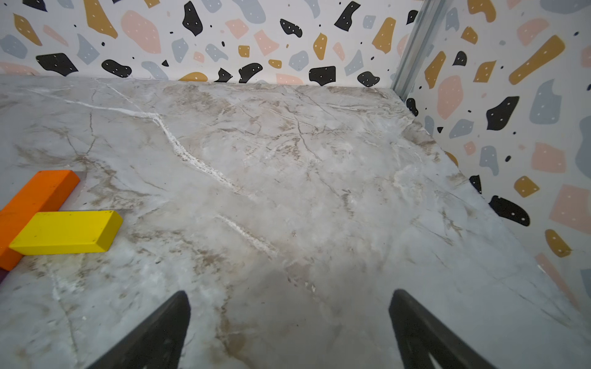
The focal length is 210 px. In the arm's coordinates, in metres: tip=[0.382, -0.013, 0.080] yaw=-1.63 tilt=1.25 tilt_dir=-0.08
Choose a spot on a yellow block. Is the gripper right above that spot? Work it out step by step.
Yellow block: pixel (58, 232)
Where the gripper would land: (285, 336)
Gap right in the image ≈ -0.181 m
Gap up in the image ≈ 0.055 m
Image right, in the arm's axes = (cos(yaw), sin(yaw)) = (cos(-1.63), sin(-1.63)) = (-0.059, -0.998)
Image up, in the arm's axes = (-sin(yaw), cos(yaw)) = (0.998, -0.059)
Move = gap right × image right + gap up × image up = -0.181 × (-0.059, -0.998) + 0.055 × (0.998, -0.059) = (0.066, 0.177) m
Target = tip + move = (0.382, -0.013) + (0.066, 0.177) = (0.448, 0.164) m
Distance to move = √(0.066² + 0.177²) = 0.189 m
Lined up (within 0.02 m)? 0.189 ≥ 0.02, so no
